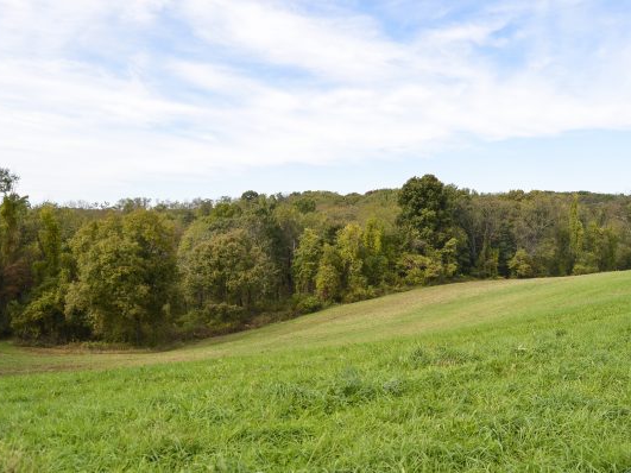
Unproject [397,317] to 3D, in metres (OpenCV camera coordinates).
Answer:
(6.11, 6.08, 36.89)

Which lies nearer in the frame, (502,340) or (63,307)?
(502,340)

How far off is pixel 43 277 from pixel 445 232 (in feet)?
144

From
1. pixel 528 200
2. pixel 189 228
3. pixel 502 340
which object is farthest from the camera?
pixel 528 200

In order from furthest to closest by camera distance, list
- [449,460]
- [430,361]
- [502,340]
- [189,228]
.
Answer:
1. [189,228]
2. [502,340]
3. [430,361]
4. [449,460]

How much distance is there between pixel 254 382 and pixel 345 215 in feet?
207

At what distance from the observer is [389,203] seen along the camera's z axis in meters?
73.4

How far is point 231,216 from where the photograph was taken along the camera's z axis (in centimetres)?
6251

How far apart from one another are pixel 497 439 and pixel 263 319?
46645 millimetres

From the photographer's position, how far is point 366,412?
5.13m

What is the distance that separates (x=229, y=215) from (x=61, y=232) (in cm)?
2362

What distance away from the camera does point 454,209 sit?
63922mm

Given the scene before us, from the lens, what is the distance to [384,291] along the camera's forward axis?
56077 millimetres

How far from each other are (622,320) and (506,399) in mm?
8794

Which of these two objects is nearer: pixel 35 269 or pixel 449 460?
pixel 449 460

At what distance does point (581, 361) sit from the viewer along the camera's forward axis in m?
6.97

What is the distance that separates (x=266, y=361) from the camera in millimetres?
10605

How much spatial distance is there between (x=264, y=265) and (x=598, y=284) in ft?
96.8

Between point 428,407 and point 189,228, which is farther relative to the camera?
point 189,228

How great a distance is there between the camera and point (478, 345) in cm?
941

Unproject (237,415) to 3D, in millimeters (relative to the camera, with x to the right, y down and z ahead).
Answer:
(-832, 1895, 5180)

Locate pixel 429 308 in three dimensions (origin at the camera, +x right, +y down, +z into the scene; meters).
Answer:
(9.30, 5.88, 40.43)

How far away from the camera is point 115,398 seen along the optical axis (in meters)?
6.85
